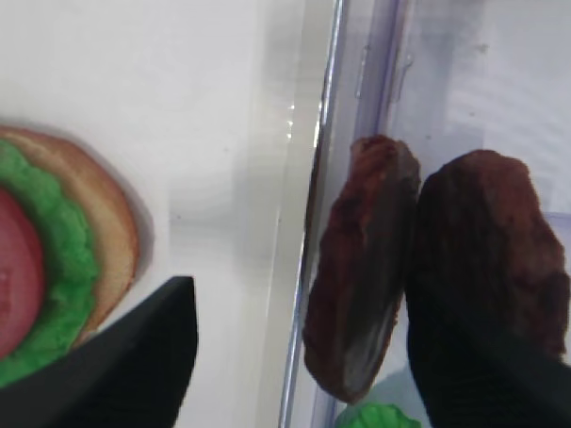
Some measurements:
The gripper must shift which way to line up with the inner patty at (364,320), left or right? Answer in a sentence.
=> In the photo, the inner patty at (364,320) is found to the right of the gripper.
